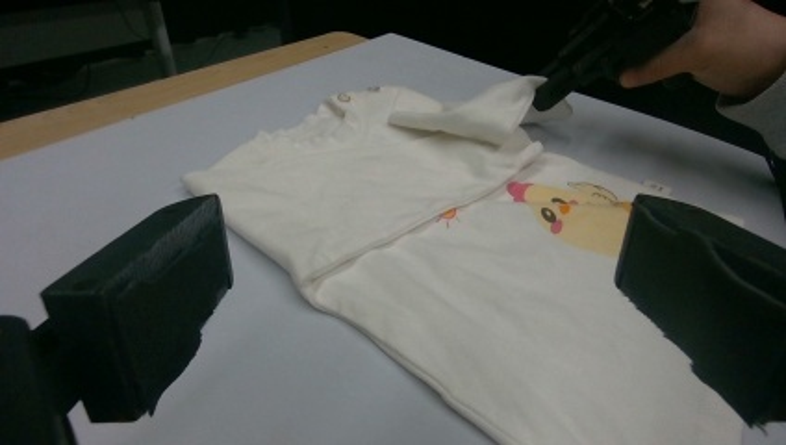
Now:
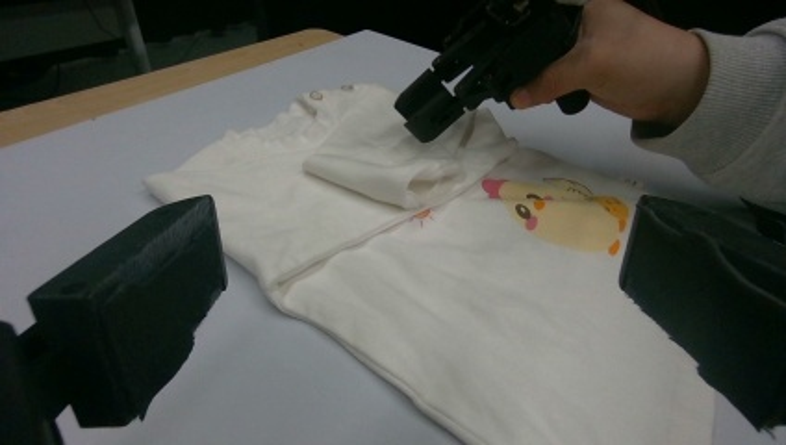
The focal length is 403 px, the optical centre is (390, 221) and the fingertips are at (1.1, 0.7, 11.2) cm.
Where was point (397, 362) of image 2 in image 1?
[427, 359]
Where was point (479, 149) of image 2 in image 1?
[504, 153]
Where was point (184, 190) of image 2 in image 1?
[219, 188]
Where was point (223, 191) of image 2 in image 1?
[255, 190]
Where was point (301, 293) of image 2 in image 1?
[332, 290]
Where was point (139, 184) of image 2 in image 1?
[177, 181]
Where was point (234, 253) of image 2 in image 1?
[268, 249]
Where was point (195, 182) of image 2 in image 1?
[229, 180]
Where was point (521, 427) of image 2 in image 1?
[549, 426]
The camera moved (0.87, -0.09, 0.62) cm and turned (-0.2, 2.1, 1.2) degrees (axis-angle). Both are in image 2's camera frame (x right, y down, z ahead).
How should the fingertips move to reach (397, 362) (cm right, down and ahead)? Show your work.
Same point in image 1: (427, 359)
Lens distortion: small
Corrected for the turn = (427, 359) rotated by (0.2, -2.1, -1.2) degrees = (415, 356)
Disparity in x = 415 - 397 = 18 px
Pixels from centre = 415 - 390 = 25 px
Depth = (focal length × move right - pixels from centre × move ahead) / disparity = (403 × 0.87 - 25 × 0.62) / 18 = (350.61 - 15.5) / 18 = 335.11 / 18 = 18.6 cm
Right of the camera = (x - centre x) × depth / focal length = (397 - 390) × 18.6 / 403 = 0.3 cm
Down from the camera = (y - centre y) × depth / focal length = (362 - 221) × 18.6 / 403 = 6.5 cm
From the fingertips = (right, down, depth) - fingertips = (0.3, 6.5, 18.6) - (1.1, 0.7, 11.2) = (-0.8, 5.8, 7.4) cm
Would the fingertips close on that exact spot? no
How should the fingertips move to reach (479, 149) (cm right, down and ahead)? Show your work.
Same point in image 1: (504, 153)
Lens distortion: small
Corrected for the turn = (504, 153) rotated by (0.2, -2.1, -1.2) degrees = (487, 150)
Disparity in x = 487 - 479 = 8 px, too small to triangulate
Depth by eye ≈ 33.6 cm
Right of the camera = (x - centre x) × depth / focal length = (479 - 390) × 33.6 / 403 = 7.4 cm
Down from the camera = (y - centre y) × depth / focal length = (149 - 221) × 33.6 / 403 = -6.0 cm
From the fingertips = (right, down, depth) - fingertips = (7.4, -6.0, 33.6) - (1.1, 0.7, 11.2) = (6.3, -6.7, 22.4) cm
Would the fingertips close on that exact spot? no
